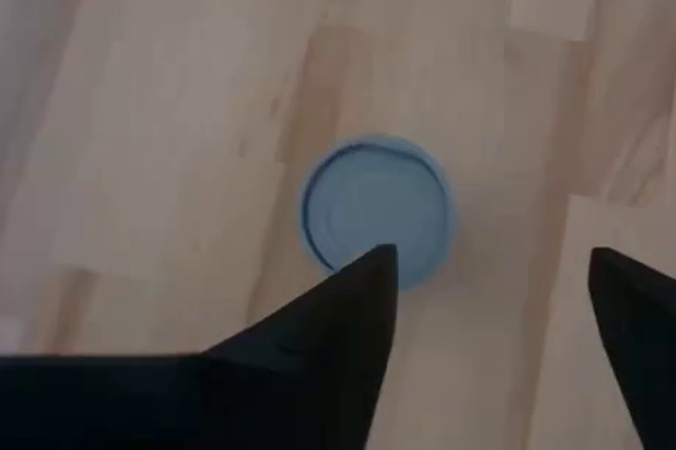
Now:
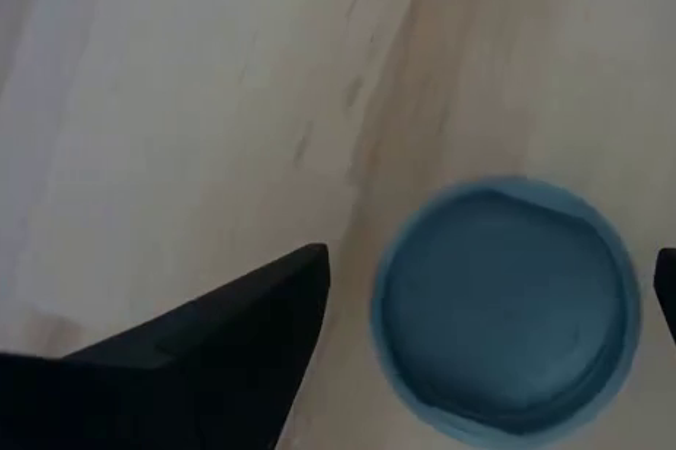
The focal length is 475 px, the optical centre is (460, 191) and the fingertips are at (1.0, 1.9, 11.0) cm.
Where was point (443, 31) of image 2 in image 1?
[330, 64]
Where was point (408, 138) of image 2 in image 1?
[312, 130]
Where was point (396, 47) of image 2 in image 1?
[301, 77]
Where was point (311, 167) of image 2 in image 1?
[250, 155]
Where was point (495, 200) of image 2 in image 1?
[368, 148]
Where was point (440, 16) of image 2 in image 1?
[327, 55]
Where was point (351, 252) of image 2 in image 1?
[282, 203]
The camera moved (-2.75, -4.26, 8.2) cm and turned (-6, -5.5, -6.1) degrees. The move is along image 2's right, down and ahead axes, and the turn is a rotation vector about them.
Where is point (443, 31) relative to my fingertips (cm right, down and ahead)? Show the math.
In image 1: (330, 64)
Lens distortion: small
Corrected for the turn = (330, 64) rotated by (6, 5.5, 6.1) degrees = (391, 1)
Parallax in x = 391 - 443 = -52 px
Pixels from centre = 391 - 460 = -69 px
Depth = (focal length × move right - pixels from centre × move ahead) / parallax = (475 × (-2.75) - (-69) × 8.2) / (-52) = (-1306.25 - (-565.8)) / (-52) = -740.45 / (-52) = 14.2 cm
Right of the camera = (x - centre x) × depth / focal length = (443 - 460) × 14.2 / 475 = -0.5 cm
Down from the camera = (y - centre y) × depth / focal length = (31 - 191) × 14.2 / 475 = -4.8 cm
From the fingertips = (right, down, depth) - fingertips = (-0.5, -4.8, 14.2) - (1.0, 1.9, 11.0) = (-1.5, -6.7, 3.2) cm
Would the fingertips close on that exact spot? no
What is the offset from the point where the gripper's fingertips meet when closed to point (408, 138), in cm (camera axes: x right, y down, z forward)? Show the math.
In image 1: (312, 130)
Lens distortion: small
Corrected for the turn = (312, 130) rotated by (6, 5.5, 6.1) degrees = (368, 68)
Parallax in y = 68 - 138 = -70 px
Pixels from centre = 68 - 191 = -123 px
Depth = (focal length × move down - pixels from centre × move ahead) / parallax = (475 × (-4.26) - (-123) × 8.2) / (-70) = (-2023.5 - (-1008.6)) / (-70) = -1014.9 / (-70) = 14.5 cm
Right of the camera = (x - centre x) × depth / focal length = (408 - 460) × 14.5 / 475 = -1.6 cm
Down from the camera = (y - centre y) × depth / focal length = (138 - 191) × 14.5 / 475 = -1.6 cm
From the fingertips = (right, down, depth) - fingertips = (-1.6, -1.6, 14.5) - (1.0, 1.9, 11.0) = (-2.6, -3.5, 3.5) cm
Would the fingertips close on that exact spot? no
